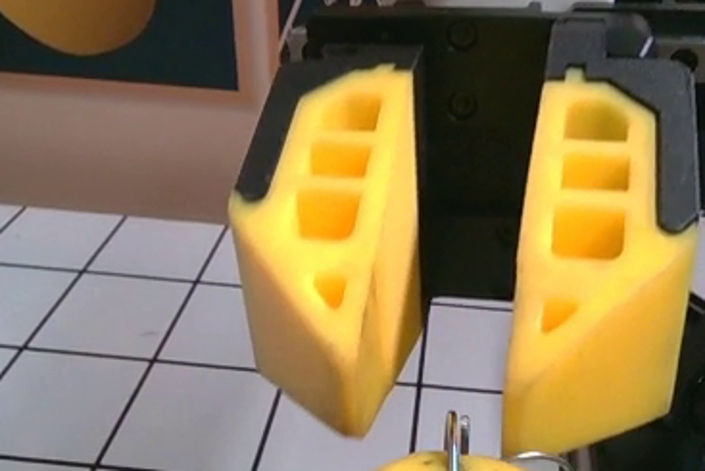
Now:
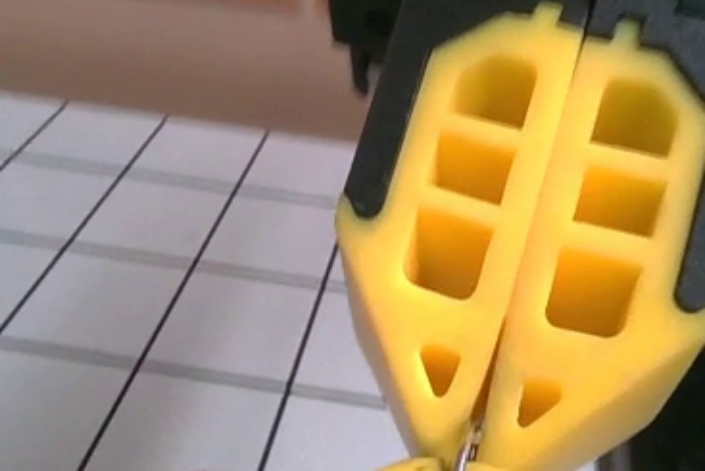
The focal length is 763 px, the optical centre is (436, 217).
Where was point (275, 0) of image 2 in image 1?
[232, 99]
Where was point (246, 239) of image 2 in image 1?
[208, 330]
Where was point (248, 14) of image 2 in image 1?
[206, 110]
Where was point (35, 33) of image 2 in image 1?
out of view
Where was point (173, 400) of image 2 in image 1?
out of view
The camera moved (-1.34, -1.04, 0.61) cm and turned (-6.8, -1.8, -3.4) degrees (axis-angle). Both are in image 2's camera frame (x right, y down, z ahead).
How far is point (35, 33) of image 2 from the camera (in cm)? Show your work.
In image 1: out of view, so can't triangulate
Estimated depth ≈ 76.7 cm
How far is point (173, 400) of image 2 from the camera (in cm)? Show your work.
In image 1: out of view, so can't triangulate
Estimated depth ≈ 47.5 cm
